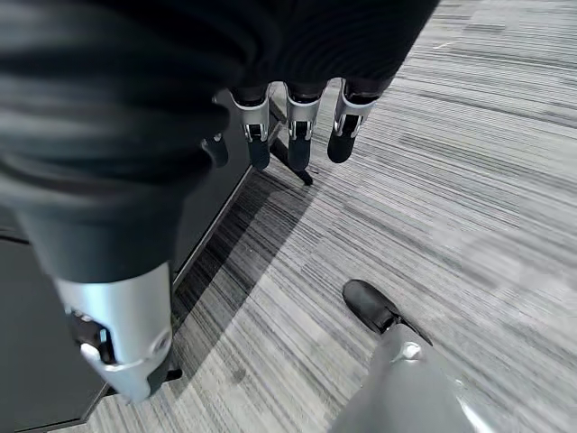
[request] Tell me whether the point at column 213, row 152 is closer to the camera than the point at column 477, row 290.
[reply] yes
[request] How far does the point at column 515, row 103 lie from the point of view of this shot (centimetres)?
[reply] approx. 58.4 cm
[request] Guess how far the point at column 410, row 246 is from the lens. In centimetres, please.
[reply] approx. 59.7 cm
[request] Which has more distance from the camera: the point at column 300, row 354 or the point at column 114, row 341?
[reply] the point at column 300, row 354
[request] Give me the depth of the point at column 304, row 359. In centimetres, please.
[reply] approx. 62.7 cm
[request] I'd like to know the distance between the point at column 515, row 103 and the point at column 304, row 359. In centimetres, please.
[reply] approx. 70.1 cm
